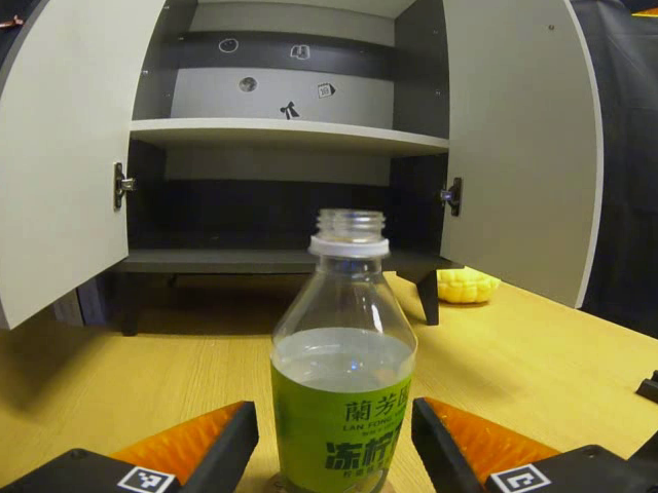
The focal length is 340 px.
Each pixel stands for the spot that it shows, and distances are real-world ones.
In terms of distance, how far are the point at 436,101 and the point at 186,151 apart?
48.4cm

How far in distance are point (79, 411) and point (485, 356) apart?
526 millimetres

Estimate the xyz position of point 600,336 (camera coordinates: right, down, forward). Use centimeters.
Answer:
(52.3, 19.5, 44.8)

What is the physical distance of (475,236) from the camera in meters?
0.40

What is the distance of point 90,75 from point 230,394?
0.42 meters

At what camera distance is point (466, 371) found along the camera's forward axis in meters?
0.38

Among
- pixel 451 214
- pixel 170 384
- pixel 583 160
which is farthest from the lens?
pixel 451 214

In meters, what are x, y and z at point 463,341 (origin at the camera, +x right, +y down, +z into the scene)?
(0.208, 0.167, 0.460)

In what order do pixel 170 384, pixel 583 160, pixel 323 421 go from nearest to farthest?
pixel 323 421 < pixel 583 160 < pixel 170 384

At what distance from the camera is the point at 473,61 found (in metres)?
0.37

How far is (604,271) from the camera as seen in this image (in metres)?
0.96

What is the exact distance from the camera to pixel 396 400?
0.388 feet

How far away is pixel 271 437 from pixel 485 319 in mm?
440

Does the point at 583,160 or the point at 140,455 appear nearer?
the point at 140,455

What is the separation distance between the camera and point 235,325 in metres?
0.50

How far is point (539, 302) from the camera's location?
2.064ft

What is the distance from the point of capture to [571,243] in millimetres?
255

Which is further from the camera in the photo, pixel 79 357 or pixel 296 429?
pixel 79 357

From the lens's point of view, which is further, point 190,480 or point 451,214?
point 451,214

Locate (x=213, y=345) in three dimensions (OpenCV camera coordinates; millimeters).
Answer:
(-164, 159, 426)

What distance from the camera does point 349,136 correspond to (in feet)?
1.38

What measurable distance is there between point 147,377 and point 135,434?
0.356 feet

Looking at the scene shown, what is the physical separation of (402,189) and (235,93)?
1.372ft
